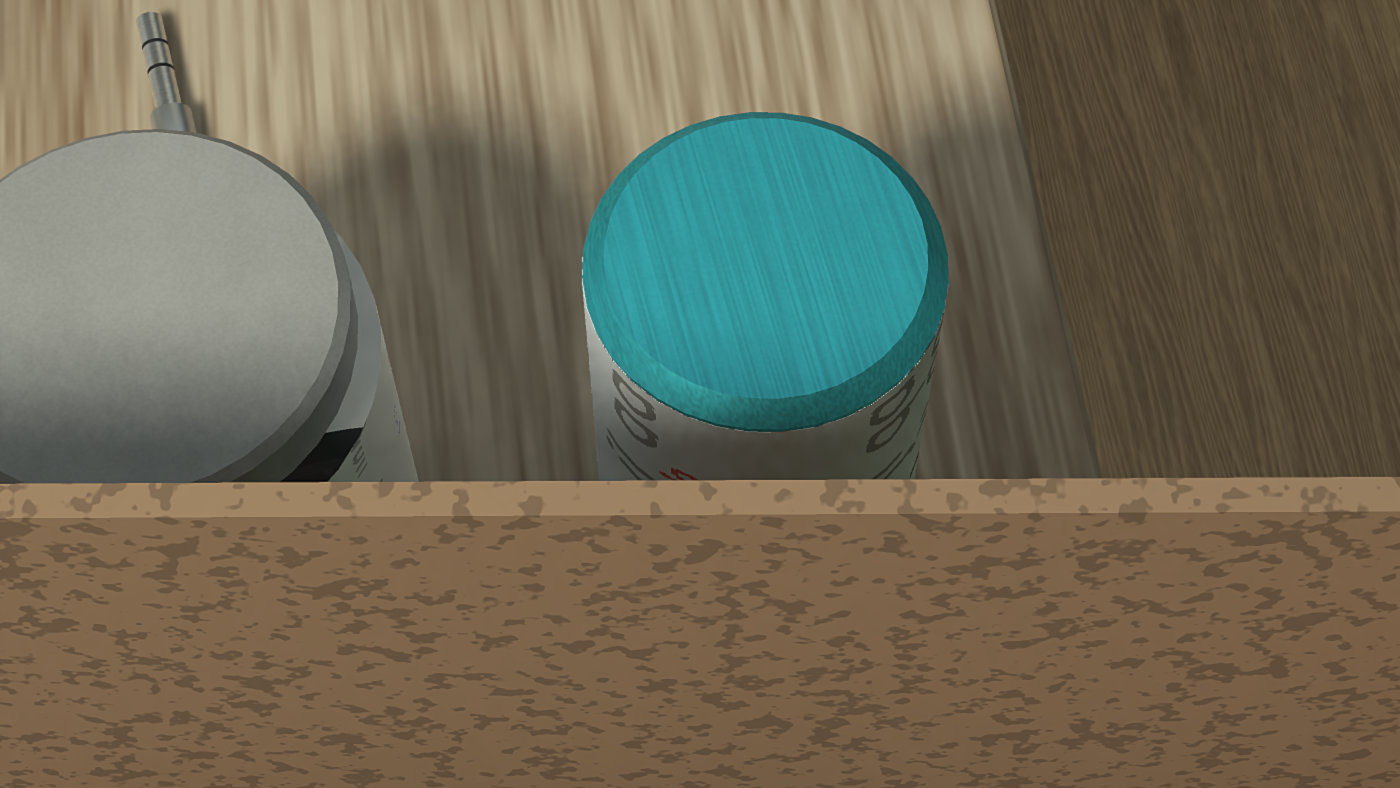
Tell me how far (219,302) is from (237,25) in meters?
0.184

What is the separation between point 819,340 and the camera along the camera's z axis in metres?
0.432

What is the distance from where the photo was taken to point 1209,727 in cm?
38.2

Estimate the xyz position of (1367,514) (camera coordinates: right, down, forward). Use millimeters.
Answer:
(84, 15, 310)

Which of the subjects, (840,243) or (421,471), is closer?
(840,243)

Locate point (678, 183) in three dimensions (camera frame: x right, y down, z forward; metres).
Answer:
(-0.004, -0.038, 0.447)

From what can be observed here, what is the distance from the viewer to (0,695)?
36.6 centimetres

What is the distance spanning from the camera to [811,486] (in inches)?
12.26

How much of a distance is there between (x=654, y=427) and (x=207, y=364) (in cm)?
8.1

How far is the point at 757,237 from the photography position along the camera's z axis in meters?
0.442

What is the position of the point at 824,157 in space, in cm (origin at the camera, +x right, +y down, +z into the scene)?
(2.3, -4.3, 44.9)

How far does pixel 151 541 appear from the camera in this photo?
12.44 inches

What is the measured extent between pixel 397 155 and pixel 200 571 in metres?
0.281

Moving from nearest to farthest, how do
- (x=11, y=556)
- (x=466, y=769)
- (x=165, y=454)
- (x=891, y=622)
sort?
(x=11, y=556) < (x=891, y=622) < (x=466, y=769) < (x=165, y=454)

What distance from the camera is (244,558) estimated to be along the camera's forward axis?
1.053 feet

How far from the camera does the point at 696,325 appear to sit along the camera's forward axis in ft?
1.422

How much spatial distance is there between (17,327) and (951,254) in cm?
22.9

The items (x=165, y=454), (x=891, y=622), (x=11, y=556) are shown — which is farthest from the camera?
(x=165, y=454)

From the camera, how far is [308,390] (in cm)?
43.7

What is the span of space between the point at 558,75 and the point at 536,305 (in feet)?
0.212

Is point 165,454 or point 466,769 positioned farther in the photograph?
point 165,454

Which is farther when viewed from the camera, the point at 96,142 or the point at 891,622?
the point at 96,142

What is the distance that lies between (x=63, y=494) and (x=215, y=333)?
134 millimetres
